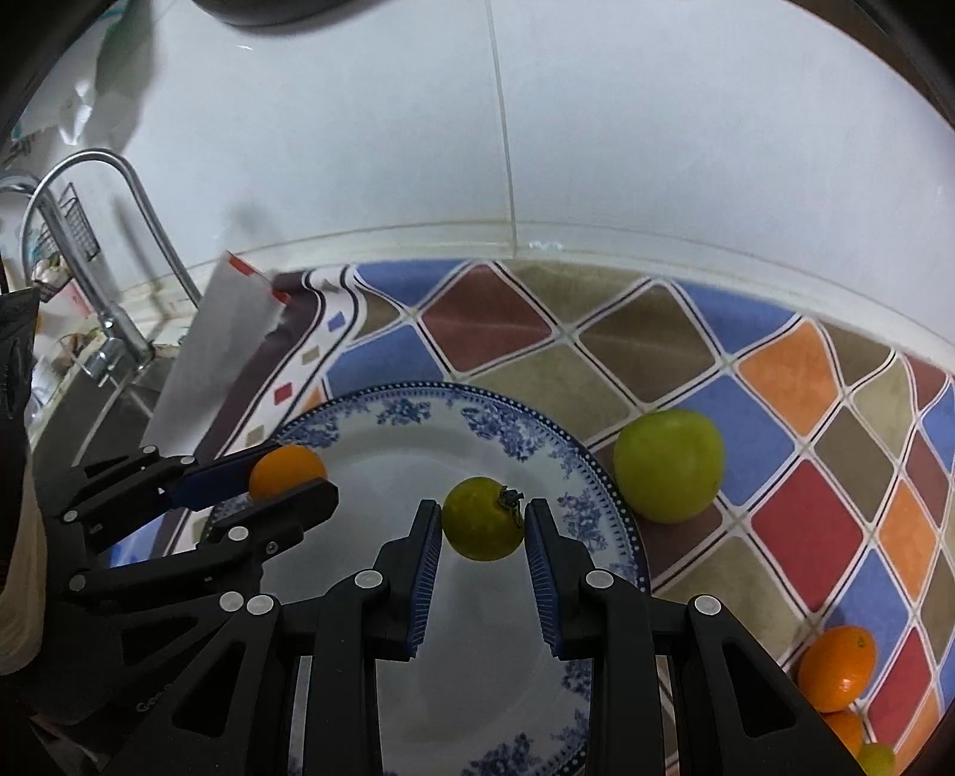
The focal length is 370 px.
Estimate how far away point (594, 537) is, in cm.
14.0
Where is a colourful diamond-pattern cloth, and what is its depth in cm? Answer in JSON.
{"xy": [776, 430], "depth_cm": 16.5}
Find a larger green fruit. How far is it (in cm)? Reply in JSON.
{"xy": [667, 464], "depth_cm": 12.5}
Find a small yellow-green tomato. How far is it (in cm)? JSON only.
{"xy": [482, 518], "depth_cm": 11.3}
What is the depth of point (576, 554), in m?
0.087
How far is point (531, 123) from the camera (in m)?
0.158
